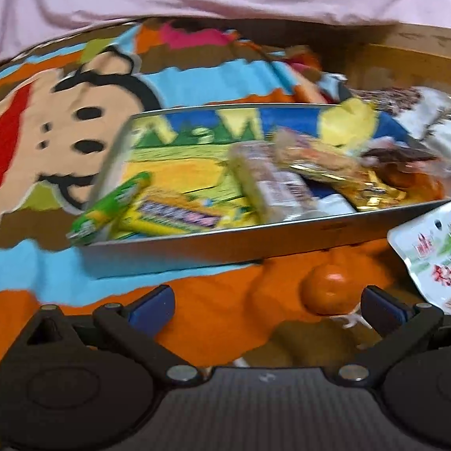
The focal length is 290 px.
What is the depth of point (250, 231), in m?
0.189
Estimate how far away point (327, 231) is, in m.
0.204
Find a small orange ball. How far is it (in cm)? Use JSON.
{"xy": [328, 292], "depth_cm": 17.5}
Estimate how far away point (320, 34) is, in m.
0.719
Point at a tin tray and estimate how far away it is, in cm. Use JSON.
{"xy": [127, 257], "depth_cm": 17.8}
